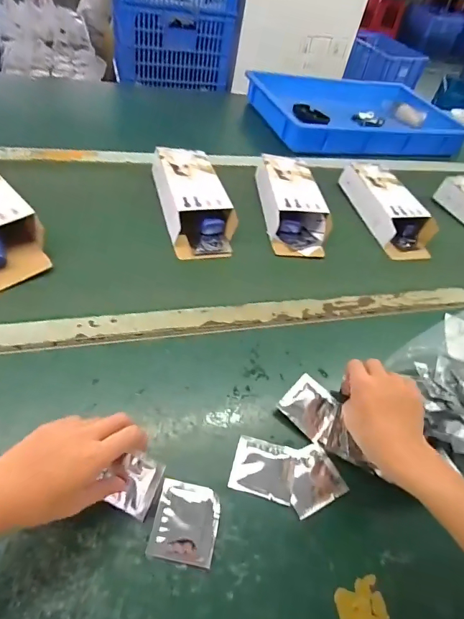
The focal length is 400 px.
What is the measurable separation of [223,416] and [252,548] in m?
0.142

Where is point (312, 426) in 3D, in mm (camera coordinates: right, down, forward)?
(100, 144, 499)

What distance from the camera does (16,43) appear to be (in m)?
1.854

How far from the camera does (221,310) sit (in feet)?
1.955

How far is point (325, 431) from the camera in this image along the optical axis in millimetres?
494

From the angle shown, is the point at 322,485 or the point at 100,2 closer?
the point at 322,485

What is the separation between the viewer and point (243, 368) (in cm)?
53.7

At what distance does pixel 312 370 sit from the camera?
56.5 centimetres

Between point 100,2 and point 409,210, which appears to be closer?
point 409,210

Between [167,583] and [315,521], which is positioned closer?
[167,583]

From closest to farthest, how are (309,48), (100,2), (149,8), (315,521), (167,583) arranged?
(167,583)
(315,521)
(149,8)
(309,48)
(100,2)

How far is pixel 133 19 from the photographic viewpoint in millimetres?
1520

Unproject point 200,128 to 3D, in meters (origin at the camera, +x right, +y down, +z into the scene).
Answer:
(-0.137, -0.773, 1.731)

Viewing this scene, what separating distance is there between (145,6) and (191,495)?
172.1 cm

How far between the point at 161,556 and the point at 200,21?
1.778 m

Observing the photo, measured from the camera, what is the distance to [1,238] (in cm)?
58.1

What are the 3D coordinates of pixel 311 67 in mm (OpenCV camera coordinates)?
(347, -1058, 1771)

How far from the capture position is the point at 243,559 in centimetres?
39.7

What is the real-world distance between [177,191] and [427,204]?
1.981 ft

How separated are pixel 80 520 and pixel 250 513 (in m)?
0.169

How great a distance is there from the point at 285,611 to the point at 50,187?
2.084 ft

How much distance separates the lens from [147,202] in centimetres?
73.9

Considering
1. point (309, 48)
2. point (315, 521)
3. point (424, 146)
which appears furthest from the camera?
point (309, 48)
